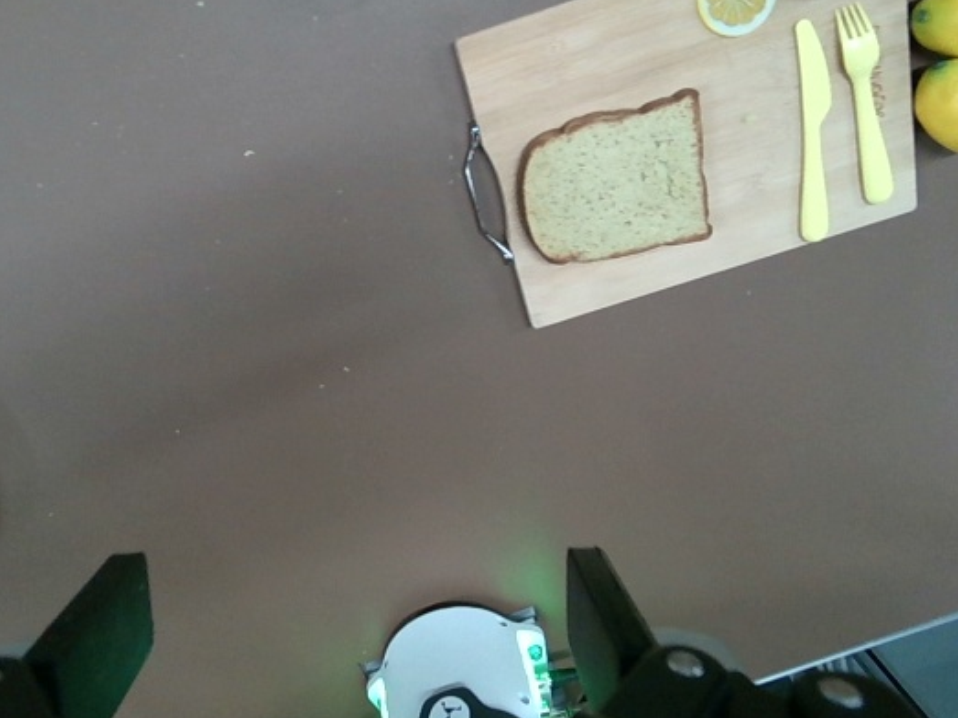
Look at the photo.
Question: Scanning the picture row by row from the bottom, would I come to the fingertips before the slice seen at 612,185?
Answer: yes

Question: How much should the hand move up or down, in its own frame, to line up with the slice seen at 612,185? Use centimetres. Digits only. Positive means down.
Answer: -10

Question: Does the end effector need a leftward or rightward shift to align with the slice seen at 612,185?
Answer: right

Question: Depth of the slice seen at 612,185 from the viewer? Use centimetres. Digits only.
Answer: 54

